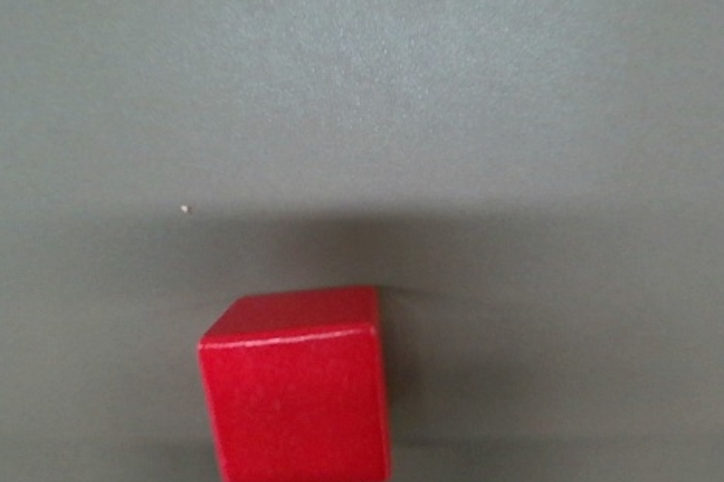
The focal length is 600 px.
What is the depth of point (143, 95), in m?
0.188
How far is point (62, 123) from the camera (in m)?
0.191
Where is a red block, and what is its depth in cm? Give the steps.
Pixel: (290, 360)
Opposite edges: (207, 398), (383, 383)
Size in the image = sqrt((383 - 207)^2 + (398 - 383)^2) = 177 px
True size ≈ 5.0 cm
Distance = focal length * true size / size in the image = 600 * 5.0 / 177 = 16.9 cm
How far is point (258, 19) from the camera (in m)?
0.182
